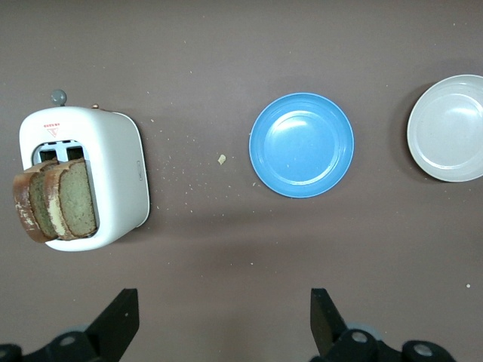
How much distance lies between the beige plate at (450, 128) and the white toaster at (112, 181), point to point? 610mm.
Identify the one closer to the camera: the beige plate at (450, 128) or the white toaster. The white toaster.
Is the blue plate at (303, 145)'s width bigger than 380mm? (yes/no) No.
